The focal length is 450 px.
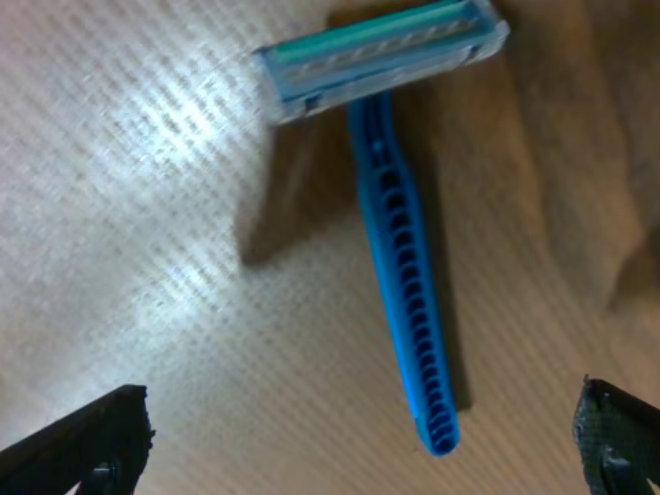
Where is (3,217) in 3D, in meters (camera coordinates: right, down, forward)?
(-0.083, -0.008, 0.117)

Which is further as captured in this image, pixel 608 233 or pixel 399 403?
pixel 399 403

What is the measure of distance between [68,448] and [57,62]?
0.076 meters

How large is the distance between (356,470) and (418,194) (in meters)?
0.106

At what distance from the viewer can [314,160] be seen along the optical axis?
0.100 m

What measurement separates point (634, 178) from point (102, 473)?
4.82 inches

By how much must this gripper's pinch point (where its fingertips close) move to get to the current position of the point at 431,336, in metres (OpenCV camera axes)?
(0.021, -0.012, 0.016)

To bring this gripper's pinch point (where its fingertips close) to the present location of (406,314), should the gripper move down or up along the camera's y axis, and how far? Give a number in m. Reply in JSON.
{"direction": "up", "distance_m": 0.018}

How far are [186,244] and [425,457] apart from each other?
0.103 m

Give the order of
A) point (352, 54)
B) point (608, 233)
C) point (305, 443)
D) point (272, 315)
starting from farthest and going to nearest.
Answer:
point (305, 443) > point (272, 315) > point (608, 233) > point (352, 54)

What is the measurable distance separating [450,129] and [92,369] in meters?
0.127

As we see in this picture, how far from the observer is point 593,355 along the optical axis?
0.118m

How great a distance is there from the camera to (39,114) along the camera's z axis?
10.2 cm

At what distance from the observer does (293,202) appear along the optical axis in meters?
0.106

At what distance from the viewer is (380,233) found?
0.319 feet

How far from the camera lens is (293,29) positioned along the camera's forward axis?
0.286ft

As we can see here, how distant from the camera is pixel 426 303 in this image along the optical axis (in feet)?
0.348

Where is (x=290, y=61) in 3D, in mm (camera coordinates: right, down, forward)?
(-6, -31, 74)

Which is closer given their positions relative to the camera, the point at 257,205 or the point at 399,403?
the point at 257,205

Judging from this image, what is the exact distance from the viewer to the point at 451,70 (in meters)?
0.087

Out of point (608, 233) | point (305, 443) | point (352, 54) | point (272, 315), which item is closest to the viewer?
point (352, 54)

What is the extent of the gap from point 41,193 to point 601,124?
0.423ft

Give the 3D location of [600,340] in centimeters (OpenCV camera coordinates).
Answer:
(7.2, 2.5, 11.5)

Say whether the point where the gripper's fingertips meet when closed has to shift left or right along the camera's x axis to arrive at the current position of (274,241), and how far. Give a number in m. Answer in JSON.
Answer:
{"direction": "left", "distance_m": 0.018}

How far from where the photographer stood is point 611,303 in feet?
0.359

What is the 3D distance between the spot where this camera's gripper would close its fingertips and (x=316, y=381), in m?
0.040
